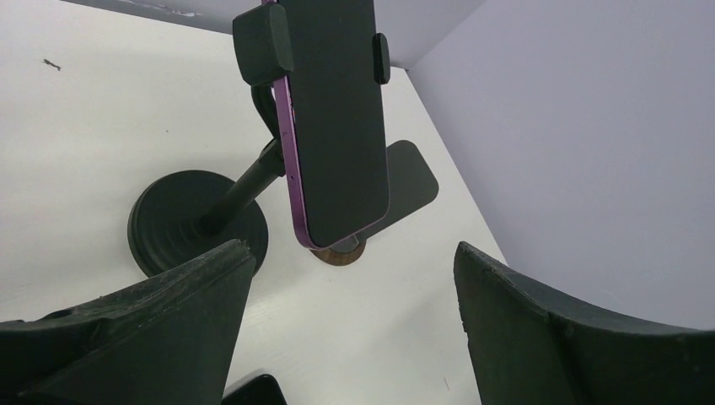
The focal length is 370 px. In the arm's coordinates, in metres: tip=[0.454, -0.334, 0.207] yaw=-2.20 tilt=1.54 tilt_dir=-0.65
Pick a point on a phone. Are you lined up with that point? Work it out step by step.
Phone: at (329, 93)
Spot straight below the gripper: (191, 346)
Offset right in the picture ≈ -0.028 m, ignoring height (the point only appears right of the landing spot because of the viewpoint)
Offset up in the picture ≈ 0.059 m
Picture right, in the arm's axes = (cos(yaw), sin(yaw)) = (cos(-2.20), sin(-2.20)) = (-0.589, -0.808)
Picture up, in the arm's axes = (-sin(yaw), cos(yaw)) = (0.808, -0.589)
Move = offset right · picture right + offset up · picture up = -0.028 · (-0.589, -0.808) + 0.059 · (0.808, -0.589) = (0.064, -0.012) m
New position = tip + move = (0.454, -0.334) + (0.064, -0.012) = (0.518, -0.346) m
Distance to move = √(0.064² + (-0.012)²) = 0.065 m
Lined up (within 0.02 m)? 0.065 ≥ 0.02, so no
